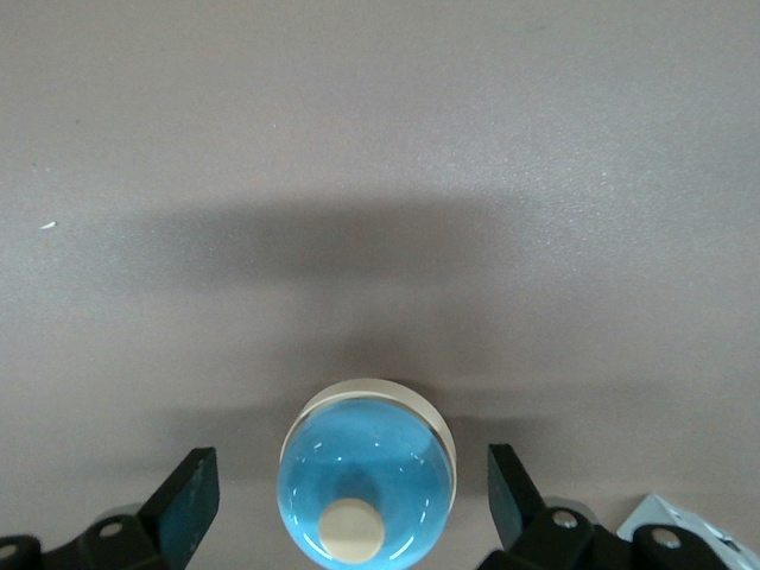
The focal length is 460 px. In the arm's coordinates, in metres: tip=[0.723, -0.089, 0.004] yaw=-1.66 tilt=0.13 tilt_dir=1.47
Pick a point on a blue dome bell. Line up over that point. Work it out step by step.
Blue dome bell: pixel (366, 487)
Spot straight below the gripper: (352, 454)
Error right in the picture ≈ 0.010 m
Error up in the picture ≈ 0.006 m (measured parallel to the ground, though from here the point appears below the landing spot)
Picture right, in the arm's axes = (cos(yaw), sin(yaw)) = (cos(-1.66), sin(-1.66)) = (-0.089, -0.996)
Picture up, in the arm's axes = (-sin(yaw), cos(yaw)) = (0.996, -0.089)
Move = error right · picture right + error up · picture up = 0.010 · (-0.089, -0.996) + 0.006 · (0.996, -0.089) = (0.005, -0.010) m
Target = tip + move = (0.723, -0.089) + (0.005, -0.010) = (0.728, -0.099) m
Distance to move = √(0.005² + (-0.010)²) = 0.011 m
Lined up before moving (within 0.02 m)? 0.011 < 0.02, so yes
